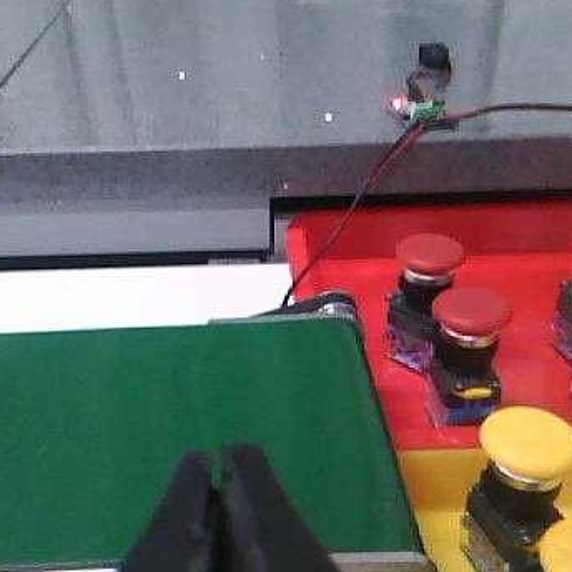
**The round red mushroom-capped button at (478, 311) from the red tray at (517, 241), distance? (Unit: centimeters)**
22.2 cm

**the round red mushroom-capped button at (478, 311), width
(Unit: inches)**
1.5 in

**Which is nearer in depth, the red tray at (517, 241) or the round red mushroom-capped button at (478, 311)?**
The round red mushroom-capped button

